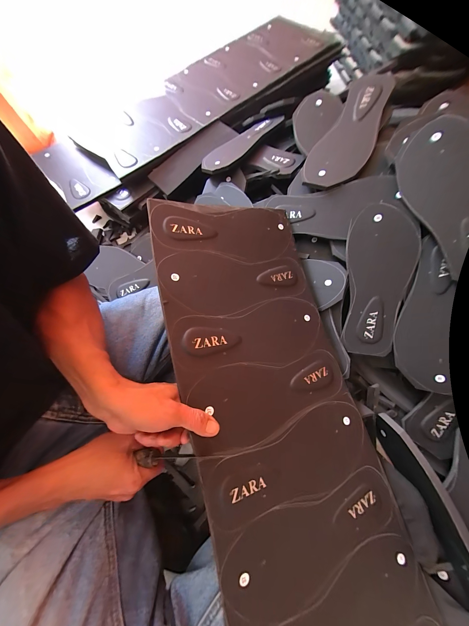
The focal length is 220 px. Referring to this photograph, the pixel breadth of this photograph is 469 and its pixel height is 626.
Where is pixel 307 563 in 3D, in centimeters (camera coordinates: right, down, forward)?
(8.5, 29.4, 25.4)

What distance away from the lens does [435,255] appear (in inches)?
13.03

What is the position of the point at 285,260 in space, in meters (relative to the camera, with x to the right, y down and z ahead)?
(0.091, -0.093, 0.385)

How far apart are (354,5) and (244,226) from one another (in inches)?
35.86

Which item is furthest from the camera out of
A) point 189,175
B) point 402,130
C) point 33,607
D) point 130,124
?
point 130,124

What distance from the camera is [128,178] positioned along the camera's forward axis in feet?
1.65

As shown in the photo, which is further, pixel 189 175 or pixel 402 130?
pixel 189 175

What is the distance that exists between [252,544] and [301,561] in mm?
68

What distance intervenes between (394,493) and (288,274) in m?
0.36

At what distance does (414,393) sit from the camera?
1.288 feet

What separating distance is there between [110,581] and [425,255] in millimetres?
589

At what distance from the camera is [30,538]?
0.813 feet

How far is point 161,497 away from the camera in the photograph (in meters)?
0.35

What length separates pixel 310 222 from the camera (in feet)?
1.33

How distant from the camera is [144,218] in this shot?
1.788ft

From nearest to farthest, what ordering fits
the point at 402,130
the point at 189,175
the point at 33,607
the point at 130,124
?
1. the point at 33,607
2. the point at 402,130
3. the point at 189,175
4. the point at 130,124

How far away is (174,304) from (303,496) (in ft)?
0.97

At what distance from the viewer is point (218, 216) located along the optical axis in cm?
35.2

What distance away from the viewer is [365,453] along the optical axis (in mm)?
319

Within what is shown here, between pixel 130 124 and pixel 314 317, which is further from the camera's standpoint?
pixel 130 124

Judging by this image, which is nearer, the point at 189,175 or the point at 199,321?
the point at 199,321

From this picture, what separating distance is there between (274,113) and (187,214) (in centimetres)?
40.9

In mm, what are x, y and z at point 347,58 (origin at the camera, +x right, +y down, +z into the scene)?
(359, -810, 689)
